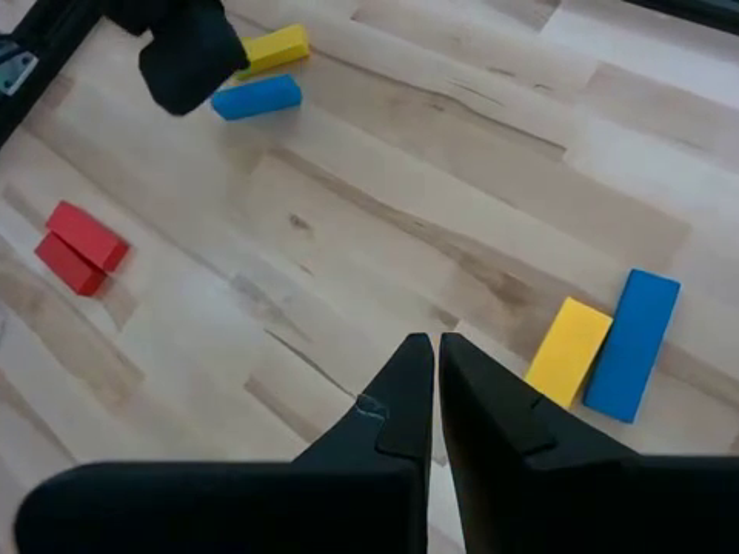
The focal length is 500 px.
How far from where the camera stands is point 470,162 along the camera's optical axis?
0.37 metres

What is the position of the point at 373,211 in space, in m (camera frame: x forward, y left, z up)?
(0.388, -0.004, 0.051)

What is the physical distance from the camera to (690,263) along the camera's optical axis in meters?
0.30

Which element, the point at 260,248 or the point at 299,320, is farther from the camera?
the point at 260,248

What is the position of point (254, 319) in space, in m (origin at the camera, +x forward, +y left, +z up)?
(0.397, 0.089, -0.033)

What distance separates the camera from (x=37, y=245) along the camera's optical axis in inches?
19.61

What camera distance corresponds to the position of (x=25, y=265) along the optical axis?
0.50 meters

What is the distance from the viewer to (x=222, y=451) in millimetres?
376

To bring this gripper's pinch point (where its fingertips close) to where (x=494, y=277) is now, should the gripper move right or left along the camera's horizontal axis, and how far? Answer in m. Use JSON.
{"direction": "right", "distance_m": 0.071}

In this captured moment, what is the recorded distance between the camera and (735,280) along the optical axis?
0.963 feet

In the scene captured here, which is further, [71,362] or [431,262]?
[71,362]

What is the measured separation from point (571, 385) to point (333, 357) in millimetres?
166

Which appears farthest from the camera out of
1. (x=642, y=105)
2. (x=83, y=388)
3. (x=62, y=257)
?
(x=62, y=257)

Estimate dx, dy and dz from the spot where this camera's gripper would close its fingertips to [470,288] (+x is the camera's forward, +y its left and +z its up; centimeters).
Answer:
(23.9, -5.4, 1.0)

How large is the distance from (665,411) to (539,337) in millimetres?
85

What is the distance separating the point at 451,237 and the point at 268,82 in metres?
0.21

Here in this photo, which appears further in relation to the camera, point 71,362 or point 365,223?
point 71,362

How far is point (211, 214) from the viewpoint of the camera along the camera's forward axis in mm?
439

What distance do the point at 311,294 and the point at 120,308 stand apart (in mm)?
180

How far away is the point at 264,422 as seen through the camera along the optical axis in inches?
14.63

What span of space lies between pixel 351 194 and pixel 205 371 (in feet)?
0.59

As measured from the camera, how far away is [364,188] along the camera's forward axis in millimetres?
396

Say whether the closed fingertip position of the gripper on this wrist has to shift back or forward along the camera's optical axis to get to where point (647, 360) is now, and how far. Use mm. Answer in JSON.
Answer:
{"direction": "forward", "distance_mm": 177}

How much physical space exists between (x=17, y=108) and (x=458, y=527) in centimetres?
59.8

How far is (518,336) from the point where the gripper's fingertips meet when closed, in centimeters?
23.6

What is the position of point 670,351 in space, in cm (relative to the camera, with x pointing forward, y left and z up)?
(29.6, -18.5, -4.6)

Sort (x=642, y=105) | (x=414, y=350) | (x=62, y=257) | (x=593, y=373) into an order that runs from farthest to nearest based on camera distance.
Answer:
(x=62, y=257) → (x=642, y=105) → (x=593, y=373) → (x=414, y=350)
